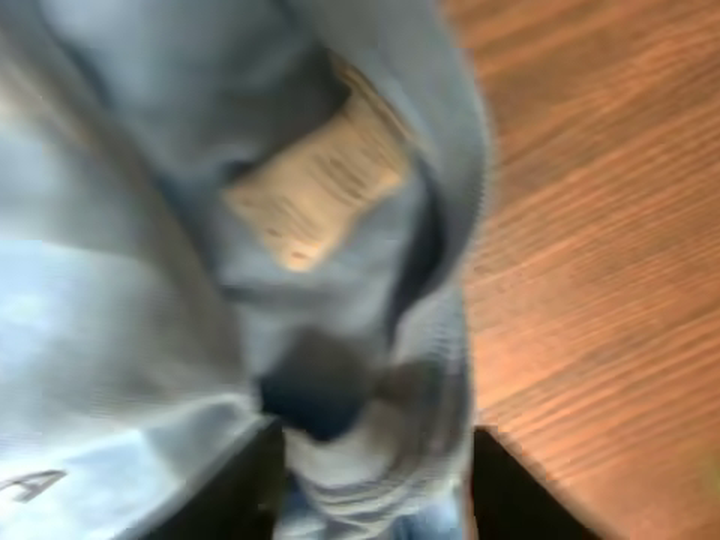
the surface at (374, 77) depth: 11.2cm.
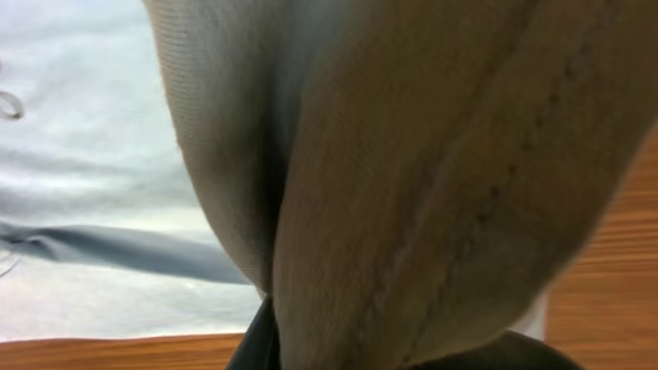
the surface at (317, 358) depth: 6.5cm.
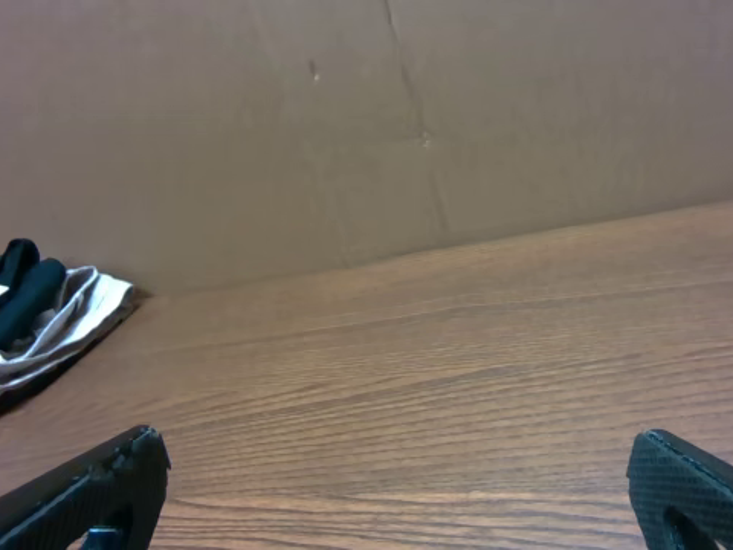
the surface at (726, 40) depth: 46.3cm.
